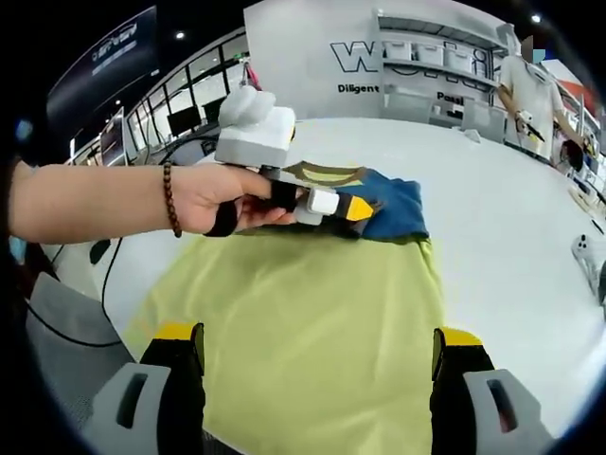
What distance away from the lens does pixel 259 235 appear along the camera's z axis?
0.27 metres

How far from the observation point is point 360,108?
219.1cm

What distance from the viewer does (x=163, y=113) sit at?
3195mm

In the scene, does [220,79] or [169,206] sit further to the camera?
[220,79]

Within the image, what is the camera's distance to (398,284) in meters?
0.19

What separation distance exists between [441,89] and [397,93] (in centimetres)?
97.6

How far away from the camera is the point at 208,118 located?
2.95 metres

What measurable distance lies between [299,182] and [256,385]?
0.592ft

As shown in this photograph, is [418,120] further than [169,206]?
Yes

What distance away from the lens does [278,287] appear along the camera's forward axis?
203 millimetres

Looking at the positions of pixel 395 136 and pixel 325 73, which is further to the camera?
pixel 325 73

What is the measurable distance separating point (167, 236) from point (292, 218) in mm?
289

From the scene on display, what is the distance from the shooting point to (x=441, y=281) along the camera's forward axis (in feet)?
0.59

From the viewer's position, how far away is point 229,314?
0.600 ft

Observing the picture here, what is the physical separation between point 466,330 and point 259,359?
0.19 metres

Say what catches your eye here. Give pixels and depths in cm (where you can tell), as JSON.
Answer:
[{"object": "yellow-green sheet", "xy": [303, 322], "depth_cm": 17.1}, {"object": "garment", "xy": [392, 213], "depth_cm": 26.1}, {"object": "cable", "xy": [105, 281]}]

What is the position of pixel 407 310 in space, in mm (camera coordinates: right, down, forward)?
(87, 68, 164)

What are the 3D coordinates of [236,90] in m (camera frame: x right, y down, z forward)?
(-0.070, -0.132, 0.134)
